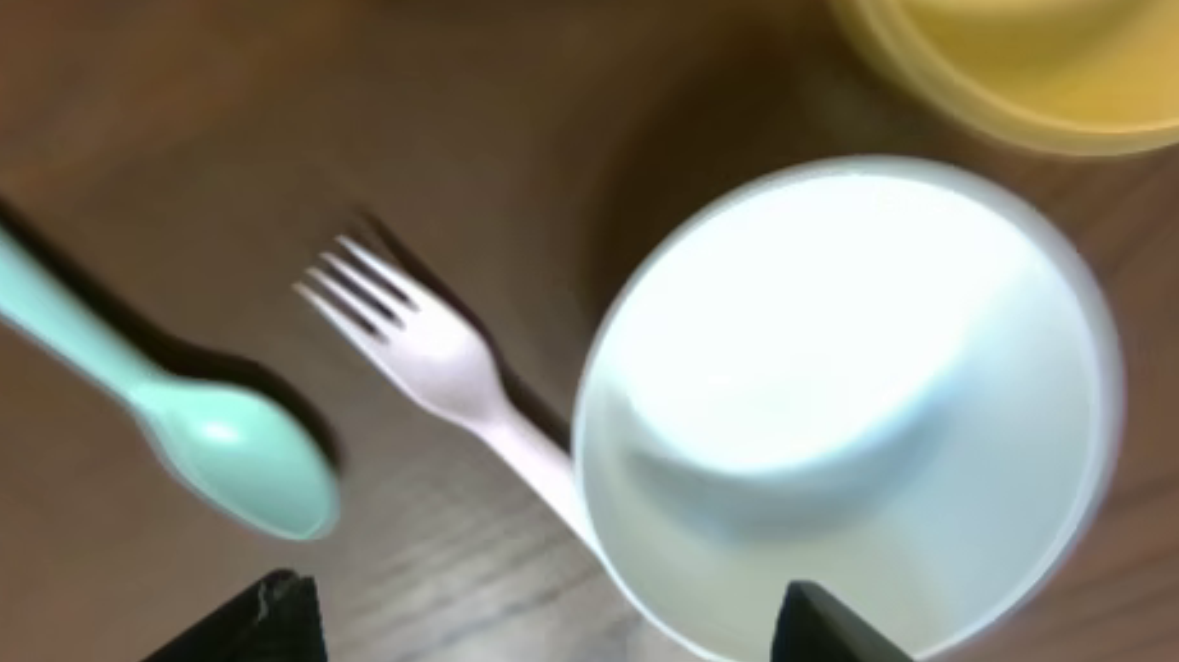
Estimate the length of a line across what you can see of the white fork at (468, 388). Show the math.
Real size ≈ 2.1 cm
Endpoints: (443, 418), (492, 360)
Apparent size = √((492 - 443)² + (418 - 360)²) = 76 px
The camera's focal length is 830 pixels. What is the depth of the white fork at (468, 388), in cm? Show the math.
Distance = focal length · real size / apparent size = 830 · 2.1 / 76 = 22.9 cm
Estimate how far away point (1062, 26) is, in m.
0.202
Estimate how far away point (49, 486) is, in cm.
22.6
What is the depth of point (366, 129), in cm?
20.5
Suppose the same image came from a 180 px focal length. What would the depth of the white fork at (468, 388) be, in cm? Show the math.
Distance = focal length · real size / apparent size = 180 · 2.1 / 76 = 5.0 cm
